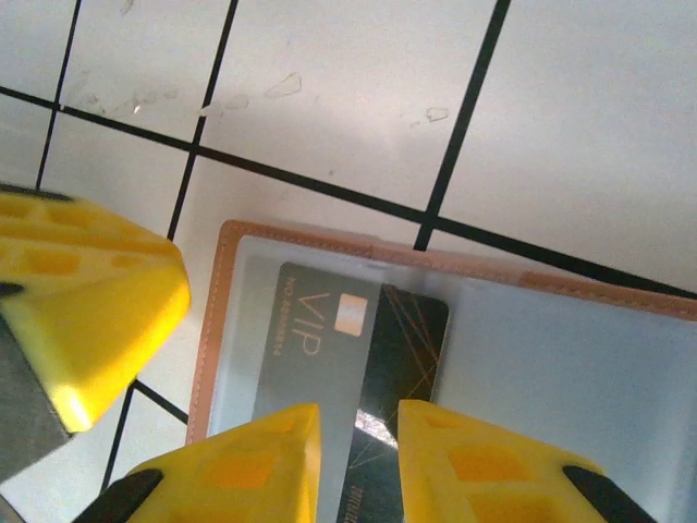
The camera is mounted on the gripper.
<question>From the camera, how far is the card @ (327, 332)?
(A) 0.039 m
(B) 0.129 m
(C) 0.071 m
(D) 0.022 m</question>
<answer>(B)</answer>
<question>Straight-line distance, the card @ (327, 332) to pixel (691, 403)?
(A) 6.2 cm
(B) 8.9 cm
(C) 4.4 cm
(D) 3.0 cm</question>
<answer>(B)</answer>
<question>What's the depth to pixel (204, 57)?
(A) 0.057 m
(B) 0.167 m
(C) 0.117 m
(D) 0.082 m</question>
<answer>(B)</answer>
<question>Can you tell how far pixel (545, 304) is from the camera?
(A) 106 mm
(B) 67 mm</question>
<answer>(A)</answer>
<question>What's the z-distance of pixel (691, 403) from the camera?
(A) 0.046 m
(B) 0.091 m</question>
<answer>(B)</answer>
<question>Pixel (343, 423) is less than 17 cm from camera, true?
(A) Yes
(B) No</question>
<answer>(A)</answer>
